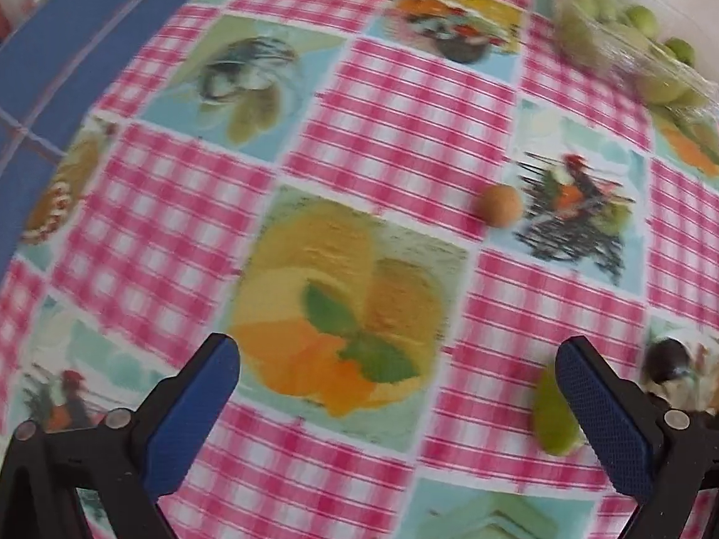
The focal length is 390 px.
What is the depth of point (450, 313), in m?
0.199
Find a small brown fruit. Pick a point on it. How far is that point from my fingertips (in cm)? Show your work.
Where the fingertips would meet: pixel (395, 324), depth ~ 13.1 cm
Small brown fruit: pixel (498, 205), depth ~ 20.5 cm
Forward = object depth - fingertip depth = 20.5 - 13.1 = 7.4 cm
Right of the fingertips ~ 5.6 cm
Down from the fingertips ~ -4.5 cm
Distance = sqrt(forward**2 + right**2 + down**2) = sqrt(7.4**2 + 5.6**2 + (-4.5)**2) = 10.3 cm
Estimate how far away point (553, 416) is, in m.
0.158
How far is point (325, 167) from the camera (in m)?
0.221
